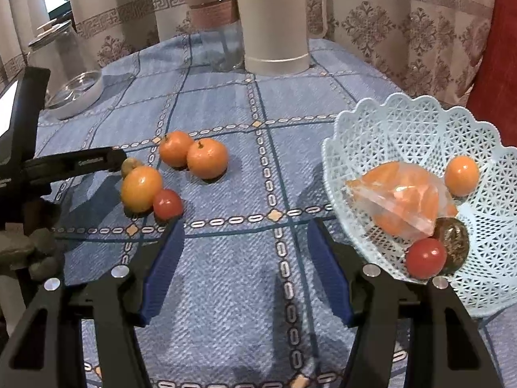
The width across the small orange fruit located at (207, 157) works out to 4 cm.
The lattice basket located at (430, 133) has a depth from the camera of 20 cm.
